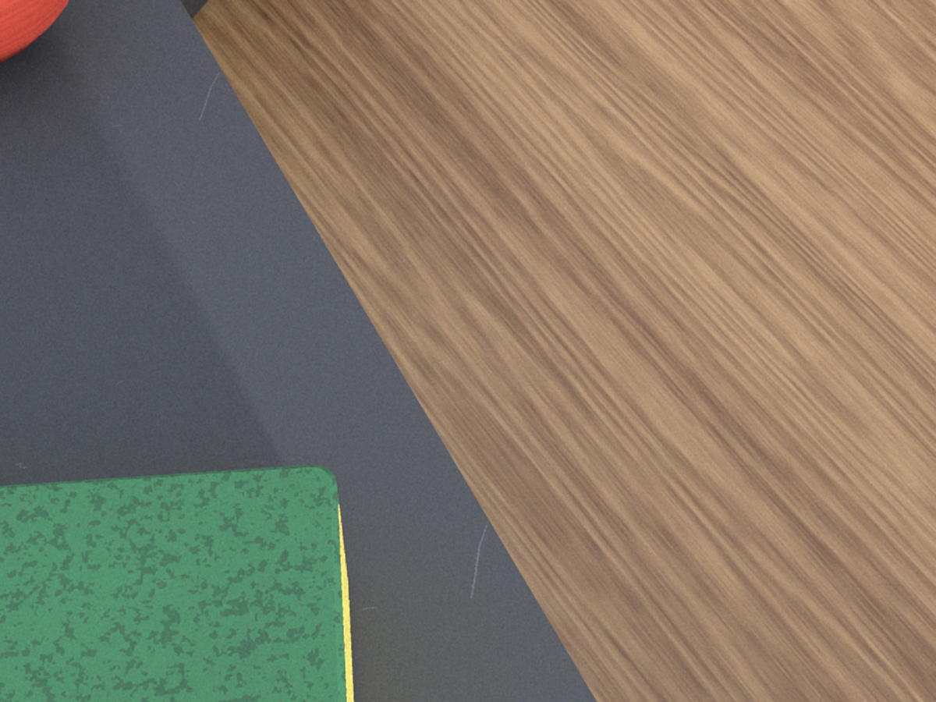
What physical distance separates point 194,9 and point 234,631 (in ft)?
1.360

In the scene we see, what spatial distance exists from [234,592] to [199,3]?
0.411 metres

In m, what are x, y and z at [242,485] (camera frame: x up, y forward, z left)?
(-0.020, 0.225, 0.034)

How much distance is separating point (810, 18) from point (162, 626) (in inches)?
17.90

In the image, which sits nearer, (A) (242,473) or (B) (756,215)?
(A) (242,473)

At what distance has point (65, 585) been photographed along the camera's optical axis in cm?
21.5

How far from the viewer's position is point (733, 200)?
535mm

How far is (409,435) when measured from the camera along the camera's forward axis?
0.275m

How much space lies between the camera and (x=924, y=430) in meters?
0.480

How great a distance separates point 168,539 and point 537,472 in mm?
259

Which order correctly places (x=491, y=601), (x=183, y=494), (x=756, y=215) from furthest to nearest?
(x=756, y=215) > (x=491, y=601) > (x=183, y=494)

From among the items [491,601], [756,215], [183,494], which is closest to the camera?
[183,494]

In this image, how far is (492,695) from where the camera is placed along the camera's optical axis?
0.246 m

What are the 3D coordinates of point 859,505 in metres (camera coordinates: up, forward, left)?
(-0.049, 0.464, -0.123)

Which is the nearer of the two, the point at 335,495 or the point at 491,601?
the point at 335,495

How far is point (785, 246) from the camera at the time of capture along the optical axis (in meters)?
0.524

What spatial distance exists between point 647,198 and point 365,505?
29.4 centimetres

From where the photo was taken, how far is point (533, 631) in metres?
0.253

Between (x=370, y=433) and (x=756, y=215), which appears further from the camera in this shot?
(x=756, y=215)

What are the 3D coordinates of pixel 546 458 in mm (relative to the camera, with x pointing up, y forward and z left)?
(-34, 472, -25)

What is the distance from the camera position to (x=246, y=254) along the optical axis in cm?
29.9

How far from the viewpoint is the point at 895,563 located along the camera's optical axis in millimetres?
453

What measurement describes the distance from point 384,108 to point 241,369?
0.292 metres
